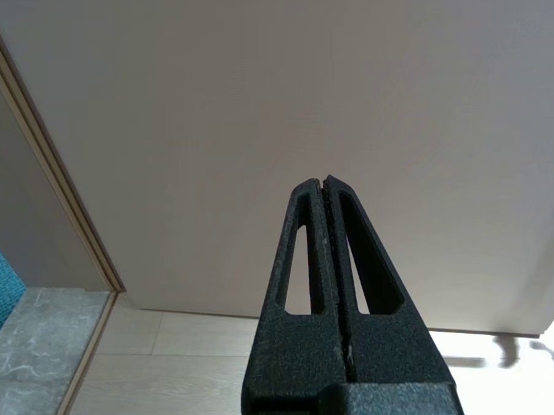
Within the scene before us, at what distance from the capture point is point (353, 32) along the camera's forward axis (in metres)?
0.510

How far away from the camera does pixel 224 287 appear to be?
89.4 centimetres

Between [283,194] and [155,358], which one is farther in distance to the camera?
[155,358]

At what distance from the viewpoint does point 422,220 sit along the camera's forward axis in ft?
2.288

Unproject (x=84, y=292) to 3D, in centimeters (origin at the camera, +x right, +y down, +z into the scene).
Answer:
(-48.7, 21.5, 102.1)

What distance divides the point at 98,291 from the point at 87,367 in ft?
0.639

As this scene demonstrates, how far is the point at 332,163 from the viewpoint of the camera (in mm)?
643

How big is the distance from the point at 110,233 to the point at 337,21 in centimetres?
59.8

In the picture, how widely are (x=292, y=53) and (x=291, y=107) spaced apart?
0.258ft

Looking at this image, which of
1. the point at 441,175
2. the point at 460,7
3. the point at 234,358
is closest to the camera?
the point at 460,7

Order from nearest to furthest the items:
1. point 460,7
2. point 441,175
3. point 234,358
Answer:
point 460,7
point 441,175
point 234,358

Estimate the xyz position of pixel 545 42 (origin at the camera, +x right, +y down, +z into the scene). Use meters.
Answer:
(0.332, -0.205, 0.487)

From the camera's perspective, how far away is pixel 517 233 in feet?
2.266

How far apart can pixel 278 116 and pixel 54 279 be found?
0.764m

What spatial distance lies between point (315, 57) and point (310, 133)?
0.117 meters

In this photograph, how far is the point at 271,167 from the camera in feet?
2.178

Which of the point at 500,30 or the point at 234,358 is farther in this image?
the point at 234,358

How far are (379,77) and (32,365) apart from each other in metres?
0.923

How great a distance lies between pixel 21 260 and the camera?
976mm

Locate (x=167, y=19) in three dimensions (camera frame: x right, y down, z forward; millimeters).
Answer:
(-144, -247, 529)

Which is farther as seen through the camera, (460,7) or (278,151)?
(278,151)

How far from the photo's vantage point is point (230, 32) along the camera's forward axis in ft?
1.738

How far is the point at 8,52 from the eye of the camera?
1.945 feet
